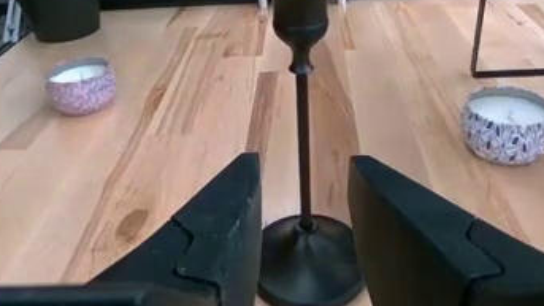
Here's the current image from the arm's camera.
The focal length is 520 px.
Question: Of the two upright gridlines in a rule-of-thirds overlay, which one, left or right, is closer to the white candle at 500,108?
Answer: right

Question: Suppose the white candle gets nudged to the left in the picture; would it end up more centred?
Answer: yes

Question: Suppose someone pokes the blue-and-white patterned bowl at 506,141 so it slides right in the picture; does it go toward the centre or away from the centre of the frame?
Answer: away from the centre

